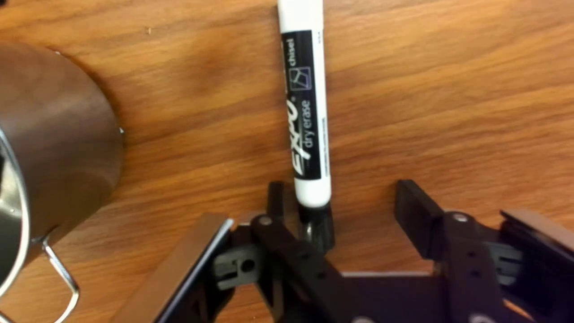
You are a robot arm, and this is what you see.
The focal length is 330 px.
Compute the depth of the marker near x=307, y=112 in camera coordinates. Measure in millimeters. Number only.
142
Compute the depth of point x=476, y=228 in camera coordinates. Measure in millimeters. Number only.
112
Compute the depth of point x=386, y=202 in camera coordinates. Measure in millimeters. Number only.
171
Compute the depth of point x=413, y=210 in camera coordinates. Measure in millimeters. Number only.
144
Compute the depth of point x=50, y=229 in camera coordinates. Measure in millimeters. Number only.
114
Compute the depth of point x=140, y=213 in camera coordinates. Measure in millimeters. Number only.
174
